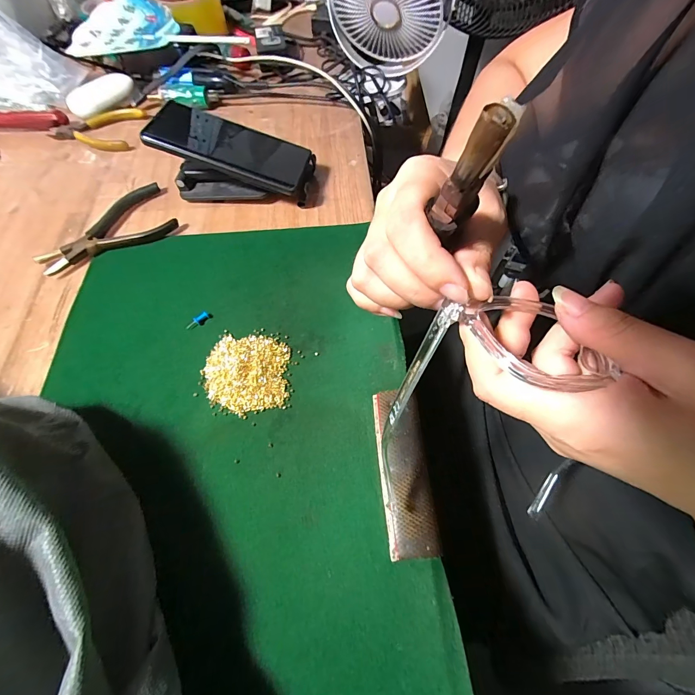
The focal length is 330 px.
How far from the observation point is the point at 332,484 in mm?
249

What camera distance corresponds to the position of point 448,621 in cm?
20.9

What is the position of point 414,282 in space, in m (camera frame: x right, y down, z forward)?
(0.029, -0.028, 0.145)

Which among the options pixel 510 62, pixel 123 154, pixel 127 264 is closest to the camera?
pixel 510 62

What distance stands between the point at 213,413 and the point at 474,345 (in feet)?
0.72

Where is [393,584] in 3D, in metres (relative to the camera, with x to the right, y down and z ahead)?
(0.031, 0.158, 0.221)

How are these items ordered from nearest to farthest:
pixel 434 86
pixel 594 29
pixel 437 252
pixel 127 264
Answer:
1. pixel 437 252
2. pixel 594 29
3. pixel 127 264
4. pixel 434 86

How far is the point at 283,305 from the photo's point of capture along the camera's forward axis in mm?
324

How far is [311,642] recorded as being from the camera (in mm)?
210

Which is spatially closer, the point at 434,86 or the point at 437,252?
the point at 437,252

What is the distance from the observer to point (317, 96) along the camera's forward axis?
466 mm

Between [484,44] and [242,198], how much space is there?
0.81 m

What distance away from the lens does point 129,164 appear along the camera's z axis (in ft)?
1.39

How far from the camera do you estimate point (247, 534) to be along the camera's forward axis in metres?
0.24

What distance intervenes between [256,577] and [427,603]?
0.12 meters

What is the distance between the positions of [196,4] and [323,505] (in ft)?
2.50

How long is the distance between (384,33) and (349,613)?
638mm

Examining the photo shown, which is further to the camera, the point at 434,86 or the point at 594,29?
the point at 434,86

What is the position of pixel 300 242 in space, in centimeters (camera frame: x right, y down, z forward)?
(-5.0, -11.2, 35.4)

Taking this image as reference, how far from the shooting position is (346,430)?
266 millimetres

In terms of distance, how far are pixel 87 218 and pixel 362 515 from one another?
43.0 cm

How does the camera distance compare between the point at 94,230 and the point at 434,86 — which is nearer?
the point at 94,230

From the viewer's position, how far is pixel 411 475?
0.24m
